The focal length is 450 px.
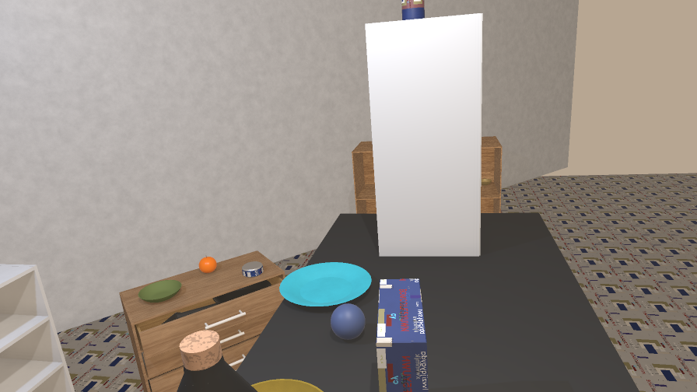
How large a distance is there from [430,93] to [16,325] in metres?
1.397

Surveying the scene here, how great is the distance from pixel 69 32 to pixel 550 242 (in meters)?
2.519

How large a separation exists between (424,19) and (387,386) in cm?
80.2

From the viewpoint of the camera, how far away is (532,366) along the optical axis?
0.755 metres

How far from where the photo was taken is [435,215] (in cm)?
115.8

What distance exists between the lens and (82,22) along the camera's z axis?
7.875 feet

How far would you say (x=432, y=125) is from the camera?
109.1 centimetres

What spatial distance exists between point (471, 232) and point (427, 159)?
8.65 inches

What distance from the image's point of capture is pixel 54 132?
2430 millimetres

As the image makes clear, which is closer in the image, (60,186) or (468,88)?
(468,88)

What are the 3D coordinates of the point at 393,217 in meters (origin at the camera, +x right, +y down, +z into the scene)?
(0.116, 0.056, 1.177)

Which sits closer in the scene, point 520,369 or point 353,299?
point 520,369

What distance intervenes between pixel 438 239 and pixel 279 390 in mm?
616

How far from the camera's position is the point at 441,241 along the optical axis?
1176 millimetres

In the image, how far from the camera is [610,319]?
2.351 m

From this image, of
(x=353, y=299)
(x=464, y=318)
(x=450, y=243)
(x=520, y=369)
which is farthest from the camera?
(x=450, y=243)

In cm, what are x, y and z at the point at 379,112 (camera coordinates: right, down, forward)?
(7.5, -20.4, 110.2)

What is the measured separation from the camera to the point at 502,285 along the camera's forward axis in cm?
102.1

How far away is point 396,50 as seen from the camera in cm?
105.3

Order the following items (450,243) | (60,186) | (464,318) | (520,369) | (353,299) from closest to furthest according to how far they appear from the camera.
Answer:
(520,369) → (464,318) → (353,299) → (450,243) → (60,186)

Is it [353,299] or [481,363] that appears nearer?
[481,363]

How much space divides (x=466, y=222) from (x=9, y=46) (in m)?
2.413

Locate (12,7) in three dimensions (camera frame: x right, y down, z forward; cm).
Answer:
(-165.7, -92.9, 222.9)
